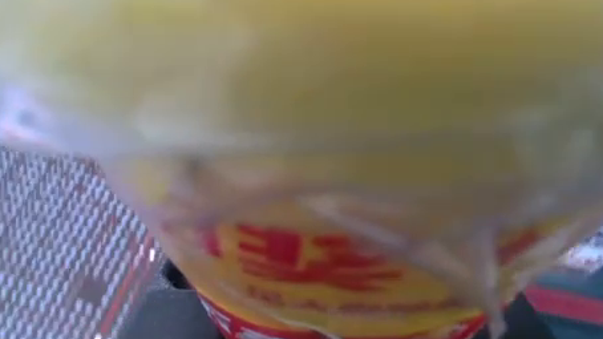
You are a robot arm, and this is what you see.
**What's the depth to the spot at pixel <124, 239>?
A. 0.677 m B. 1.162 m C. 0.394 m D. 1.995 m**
C

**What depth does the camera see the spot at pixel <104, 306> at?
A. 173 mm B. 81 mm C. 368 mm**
C

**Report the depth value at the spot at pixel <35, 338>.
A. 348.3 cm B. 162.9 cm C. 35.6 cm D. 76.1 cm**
C

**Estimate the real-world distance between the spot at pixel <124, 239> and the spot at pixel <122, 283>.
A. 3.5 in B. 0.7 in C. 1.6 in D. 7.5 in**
C

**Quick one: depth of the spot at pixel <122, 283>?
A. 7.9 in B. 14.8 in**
B

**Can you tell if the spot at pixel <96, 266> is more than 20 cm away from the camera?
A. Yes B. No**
A

